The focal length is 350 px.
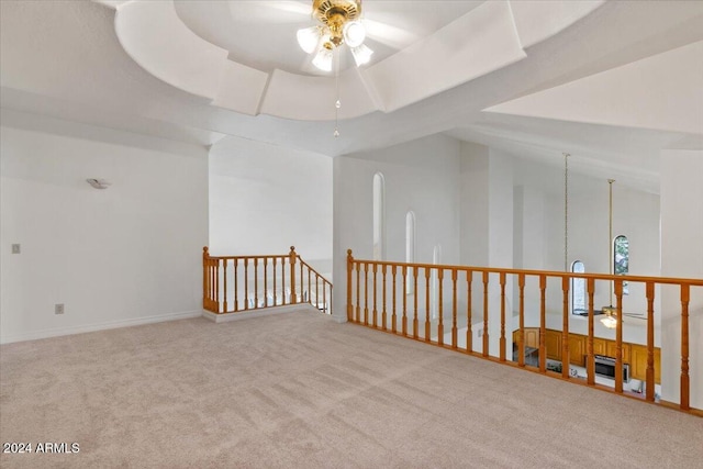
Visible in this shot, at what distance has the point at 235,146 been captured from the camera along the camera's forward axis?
6.85m

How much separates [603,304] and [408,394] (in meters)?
9.57

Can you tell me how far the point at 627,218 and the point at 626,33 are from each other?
888 cm

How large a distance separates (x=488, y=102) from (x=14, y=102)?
194 inches

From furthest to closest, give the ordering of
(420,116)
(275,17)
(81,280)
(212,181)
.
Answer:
(212,181) → (81,280) → (420,116) → (275,17)

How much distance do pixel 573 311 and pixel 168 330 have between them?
10.3 m

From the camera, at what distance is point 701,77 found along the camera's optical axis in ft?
7.67

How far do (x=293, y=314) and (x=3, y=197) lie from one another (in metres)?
3.88

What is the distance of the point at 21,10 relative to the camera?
83.9 inches

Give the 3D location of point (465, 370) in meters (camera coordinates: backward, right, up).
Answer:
(-3.16, 1.04, -1.24)

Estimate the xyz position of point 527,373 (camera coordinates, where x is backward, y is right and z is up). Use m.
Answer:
(-3.08, 1.56, -1.24)

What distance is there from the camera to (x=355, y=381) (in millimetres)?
2926

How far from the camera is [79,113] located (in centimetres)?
417

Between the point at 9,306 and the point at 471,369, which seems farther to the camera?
the point at 9,306

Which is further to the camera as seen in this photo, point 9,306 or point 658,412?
point 9,306

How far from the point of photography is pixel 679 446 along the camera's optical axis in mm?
2006

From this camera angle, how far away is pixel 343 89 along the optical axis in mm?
3719

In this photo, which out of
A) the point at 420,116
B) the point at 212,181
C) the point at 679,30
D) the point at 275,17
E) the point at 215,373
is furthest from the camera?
the point at 212,181

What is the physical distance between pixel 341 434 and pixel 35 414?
2.13 m

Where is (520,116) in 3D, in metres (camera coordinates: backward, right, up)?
(-3.30, 1.61, 1.12)

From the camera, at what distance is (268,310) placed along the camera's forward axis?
18.5ft

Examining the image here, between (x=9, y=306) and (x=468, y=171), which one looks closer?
(x=9, y=306)

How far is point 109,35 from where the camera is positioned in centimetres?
236
